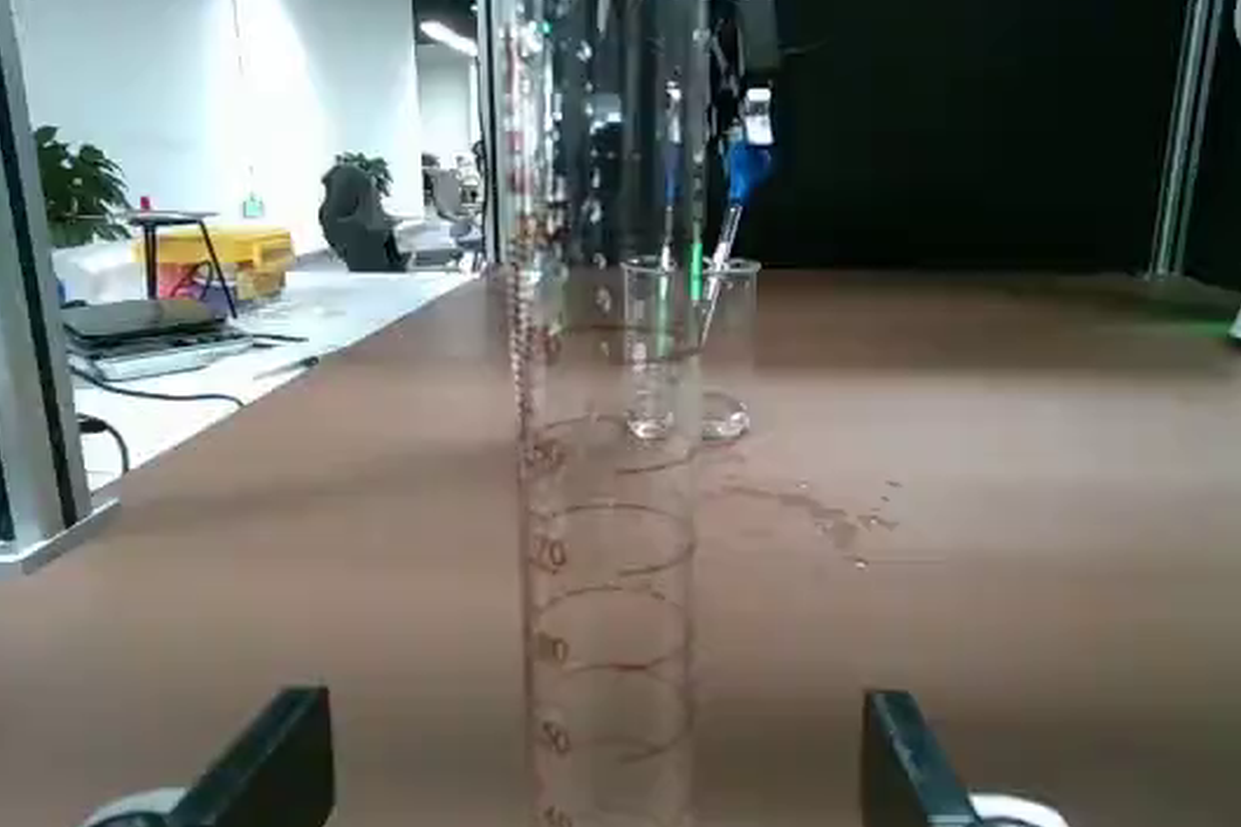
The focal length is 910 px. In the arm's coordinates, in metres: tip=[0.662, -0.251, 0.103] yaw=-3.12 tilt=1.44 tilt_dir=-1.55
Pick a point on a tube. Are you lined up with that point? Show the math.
Tube: pixel (609, 535)
Going straight down, the gripper lands at: (603, 720)
Error right in the image: about 0.003 m
Error up in the image: about -0.006 m (measured parallel to the ground, though from here the point appears above the landing spot)
Image right, in the arm's axes = (cos(yaw), sin(yaw)) = (cos(-3.12), sin(-3.12)) = (-1.000, -0.022)
Image up, in the arm's axes = (-sin(yaw), cos(yaw)) = (0.022, -1.000)
Move = error right * image right + error up * image up = 0.003 * (-1.000, -0.022) + (-0.006) * (0.022, -1.000) = (-0.003, 0.006) m
New position = tip + move = (0.662, -0.251) + (-0.003, 0.006) = (0.659, -0.245) m
Distance to move = sqrt((-0.003)^2 + 0.006^2) = 0.007 m
Lined up (within 0.02 m)? 0.007 < 0.02, so yes
